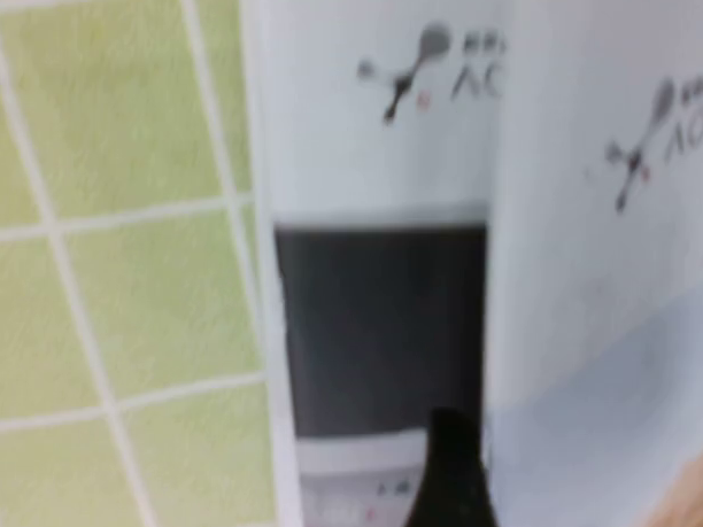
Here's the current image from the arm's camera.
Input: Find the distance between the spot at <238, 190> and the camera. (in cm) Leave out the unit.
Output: 14.6
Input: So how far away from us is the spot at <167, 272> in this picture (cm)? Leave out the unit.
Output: 15.1
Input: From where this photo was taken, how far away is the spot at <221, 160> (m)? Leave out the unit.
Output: 0.143
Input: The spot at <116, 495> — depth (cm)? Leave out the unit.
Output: 17.1
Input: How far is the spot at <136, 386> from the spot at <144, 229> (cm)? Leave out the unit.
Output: 3.9
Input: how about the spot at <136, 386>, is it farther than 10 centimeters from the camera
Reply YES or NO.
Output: YES.
